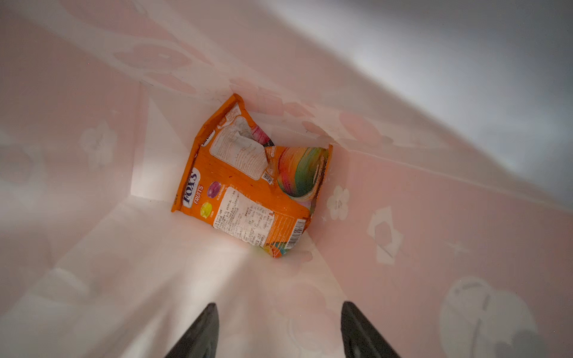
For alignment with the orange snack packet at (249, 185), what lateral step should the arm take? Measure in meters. It comes to 0.031m to the left.
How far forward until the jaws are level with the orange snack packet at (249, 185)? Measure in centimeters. Roughly 14.6cm ahead of the tips.
